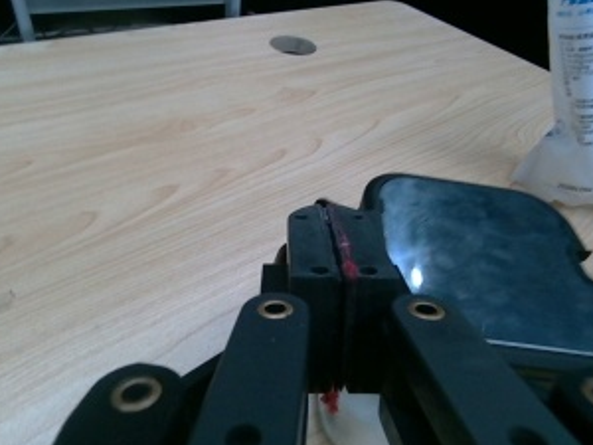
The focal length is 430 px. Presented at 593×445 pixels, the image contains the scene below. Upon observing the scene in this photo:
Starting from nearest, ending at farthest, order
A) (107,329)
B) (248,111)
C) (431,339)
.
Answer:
(431,339)
(107,329)
(248,111)

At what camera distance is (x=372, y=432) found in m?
0.16

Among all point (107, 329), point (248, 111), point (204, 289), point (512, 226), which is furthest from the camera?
point (248, 111)

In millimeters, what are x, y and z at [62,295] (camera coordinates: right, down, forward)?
(-110, 34, 197)

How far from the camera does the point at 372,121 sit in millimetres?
355

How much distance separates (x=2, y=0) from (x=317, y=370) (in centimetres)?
176.8

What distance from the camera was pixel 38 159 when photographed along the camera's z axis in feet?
0.86

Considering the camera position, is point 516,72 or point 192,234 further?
point 516,72

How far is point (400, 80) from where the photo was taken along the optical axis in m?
0.42

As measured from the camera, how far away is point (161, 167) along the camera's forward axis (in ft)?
0.89

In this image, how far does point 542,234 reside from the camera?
0.14 meters

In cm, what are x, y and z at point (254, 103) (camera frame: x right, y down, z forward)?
(-3.5, -9.6, 34.6)

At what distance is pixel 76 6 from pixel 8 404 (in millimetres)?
1564

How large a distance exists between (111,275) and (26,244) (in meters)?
0.05

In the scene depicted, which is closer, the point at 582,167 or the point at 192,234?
the point at 192,234

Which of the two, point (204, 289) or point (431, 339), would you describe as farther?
point (204, 289)

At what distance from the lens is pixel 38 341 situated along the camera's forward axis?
0.18m

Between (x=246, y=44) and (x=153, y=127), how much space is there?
17.5 centimetres

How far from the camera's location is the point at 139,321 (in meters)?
0.19

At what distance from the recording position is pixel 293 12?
513 millimetres

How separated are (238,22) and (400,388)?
474 millimetres

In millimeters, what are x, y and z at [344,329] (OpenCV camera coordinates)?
(9, 20, 81)

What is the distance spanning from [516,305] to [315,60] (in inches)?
14.53
